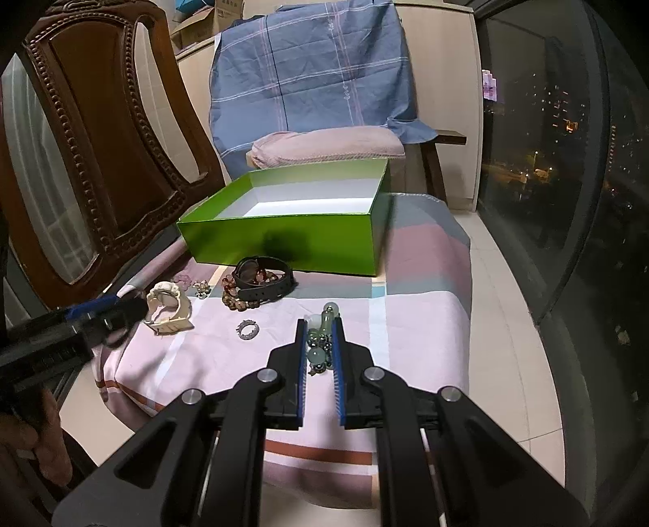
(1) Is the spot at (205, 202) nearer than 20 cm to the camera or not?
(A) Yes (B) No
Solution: B
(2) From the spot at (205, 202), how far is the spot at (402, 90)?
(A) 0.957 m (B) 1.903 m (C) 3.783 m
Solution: A
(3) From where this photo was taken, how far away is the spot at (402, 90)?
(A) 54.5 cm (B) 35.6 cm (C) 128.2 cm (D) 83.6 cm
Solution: D
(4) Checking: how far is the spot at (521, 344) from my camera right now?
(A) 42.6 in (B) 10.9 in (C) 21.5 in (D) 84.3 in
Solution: C
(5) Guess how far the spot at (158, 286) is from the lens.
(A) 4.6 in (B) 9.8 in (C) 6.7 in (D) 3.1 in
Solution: B
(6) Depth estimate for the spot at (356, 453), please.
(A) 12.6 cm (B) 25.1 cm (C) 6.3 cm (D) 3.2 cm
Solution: A
